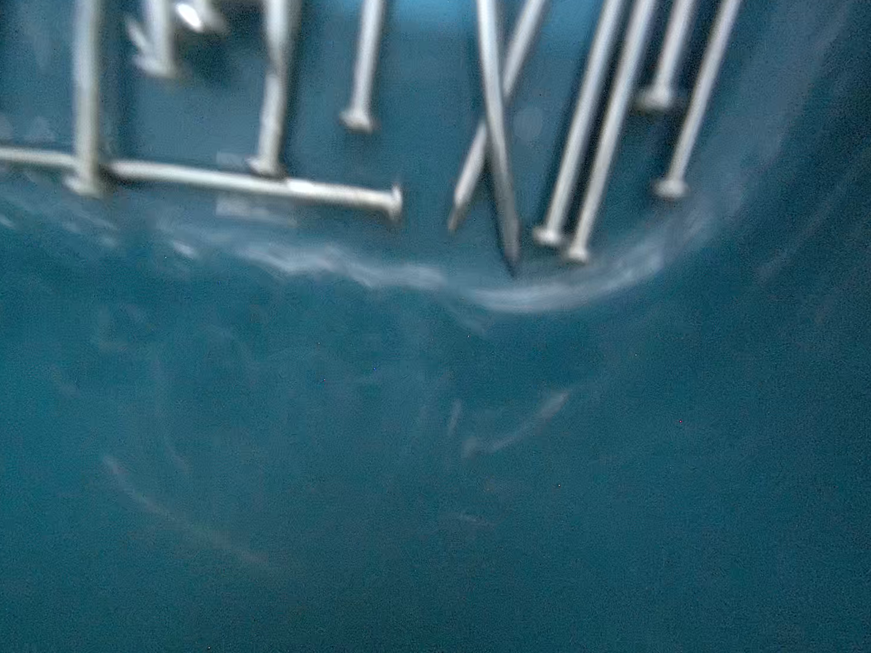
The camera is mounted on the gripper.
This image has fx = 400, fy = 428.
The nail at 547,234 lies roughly 0.073 m from the fingertips.
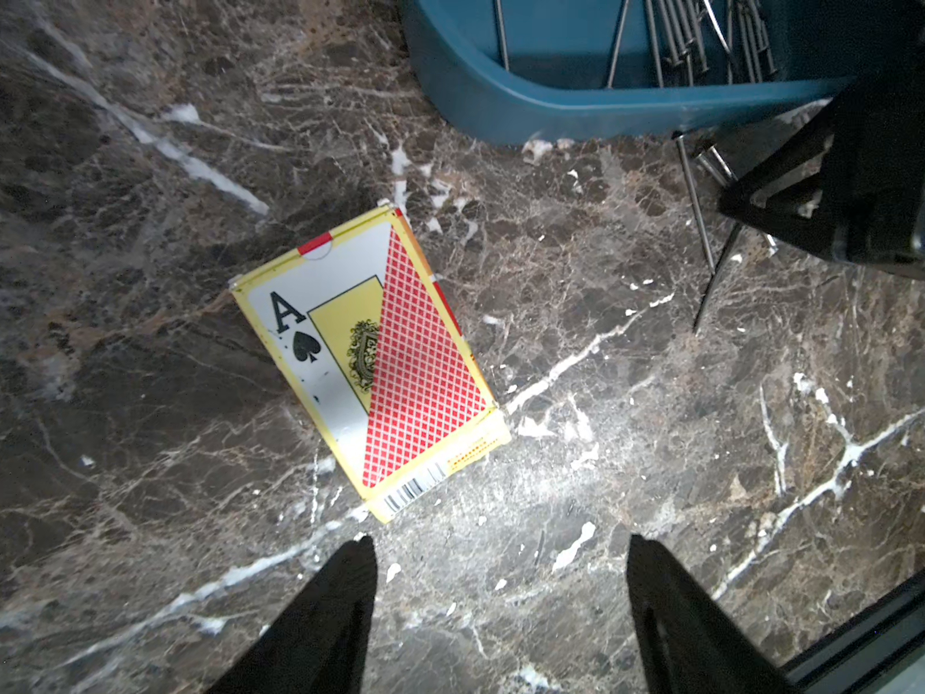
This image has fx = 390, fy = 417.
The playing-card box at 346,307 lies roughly 0.102 m from the fingertips.
